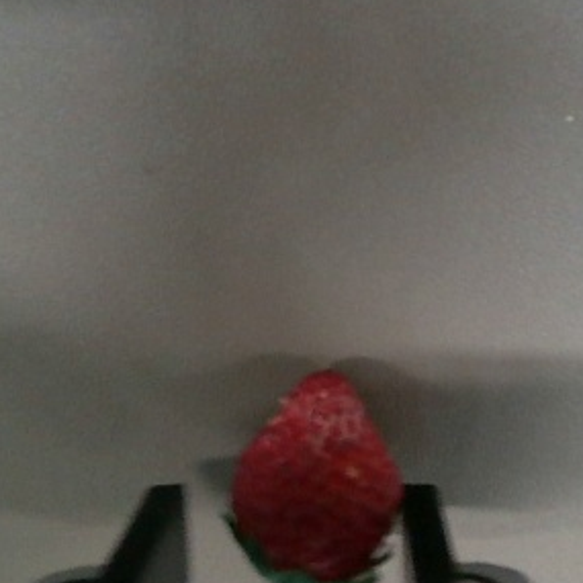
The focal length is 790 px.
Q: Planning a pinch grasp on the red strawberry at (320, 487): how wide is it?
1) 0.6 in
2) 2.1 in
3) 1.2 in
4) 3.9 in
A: 3
